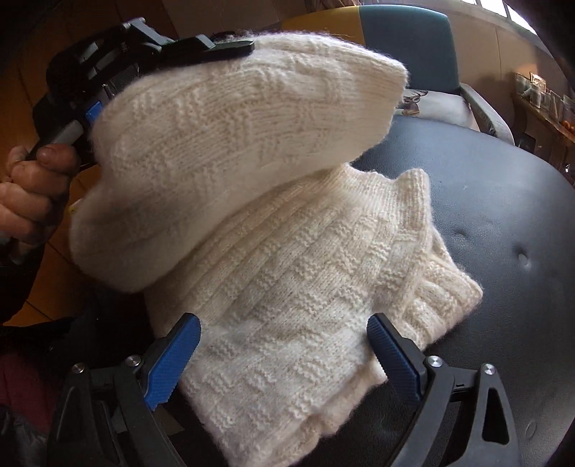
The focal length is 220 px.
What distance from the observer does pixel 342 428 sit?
0.111 m

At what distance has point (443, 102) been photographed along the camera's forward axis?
1.602 feet

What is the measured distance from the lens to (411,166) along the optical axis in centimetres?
25.9

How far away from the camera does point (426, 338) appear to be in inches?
4.34

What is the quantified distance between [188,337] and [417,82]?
1.056 meters

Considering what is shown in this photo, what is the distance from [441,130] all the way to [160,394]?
523 millimetres

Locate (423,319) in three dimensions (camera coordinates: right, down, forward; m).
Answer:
(0.089, 0.044, 0.115)

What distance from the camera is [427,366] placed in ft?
0.220

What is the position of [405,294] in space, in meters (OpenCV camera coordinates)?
(0.078, 0.028, 0.123)

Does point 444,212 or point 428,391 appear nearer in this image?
point 428,391

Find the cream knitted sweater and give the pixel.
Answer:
[306, 287]

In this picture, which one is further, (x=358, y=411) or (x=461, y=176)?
(x=461, y=176)

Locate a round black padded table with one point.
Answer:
(503, 216)

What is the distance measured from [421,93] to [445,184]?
0.690m

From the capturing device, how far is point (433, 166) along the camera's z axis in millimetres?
246

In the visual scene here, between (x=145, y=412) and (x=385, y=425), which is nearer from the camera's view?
(x=145, y=412)

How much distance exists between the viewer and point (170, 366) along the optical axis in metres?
0.082

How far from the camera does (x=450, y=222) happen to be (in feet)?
0.606
